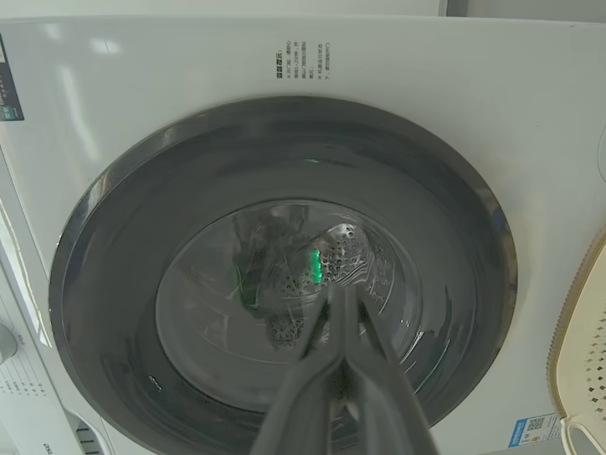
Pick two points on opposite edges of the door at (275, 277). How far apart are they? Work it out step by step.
Real span ~ 41.4 cm
Edges: (53, 332), (504, 221)
Span in the image = sqrt((504 - 53)**2 + (332 - 221)**2) = 464 px
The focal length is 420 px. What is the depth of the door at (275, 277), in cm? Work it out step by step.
Distance = focal length * real span / span in the image = 420 * 41.4 / 464 = 37.5 cm
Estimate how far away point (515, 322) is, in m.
0.490
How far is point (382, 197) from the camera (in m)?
0.368
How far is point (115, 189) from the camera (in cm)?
31.9
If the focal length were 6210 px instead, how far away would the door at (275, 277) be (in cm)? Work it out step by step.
Distance = focal length * real span / span in the image = 6210 * 41.4 / 464 = 554.1 cm
